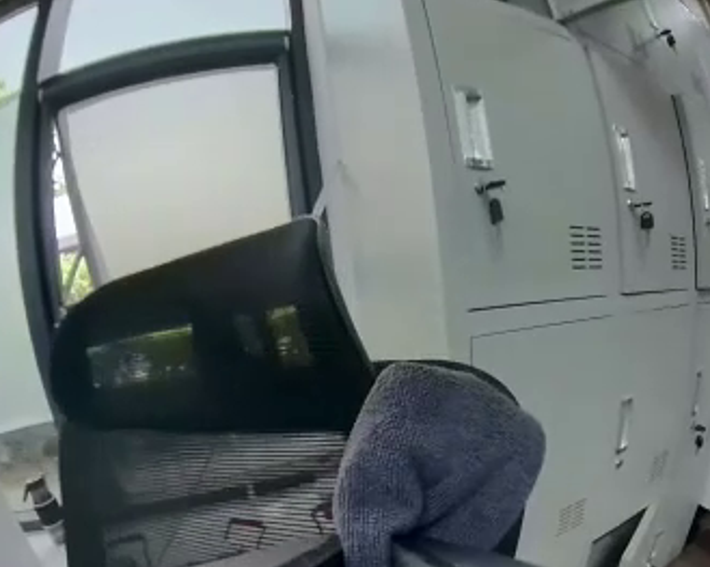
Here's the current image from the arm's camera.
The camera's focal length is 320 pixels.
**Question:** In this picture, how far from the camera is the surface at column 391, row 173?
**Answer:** roughly 50.6 centimetres

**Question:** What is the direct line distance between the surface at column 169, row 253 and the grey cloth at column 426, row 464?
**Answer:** roughly 129.4 centimetres

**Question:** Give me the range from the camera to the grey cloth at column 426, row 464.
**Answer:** roughly 8.9 centimetres

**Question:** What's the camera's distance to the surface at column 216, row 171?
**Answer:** roughly 119.0 centimetres

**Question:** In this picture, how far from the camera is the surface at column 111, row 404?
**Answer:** roughly 28.1 centimetres

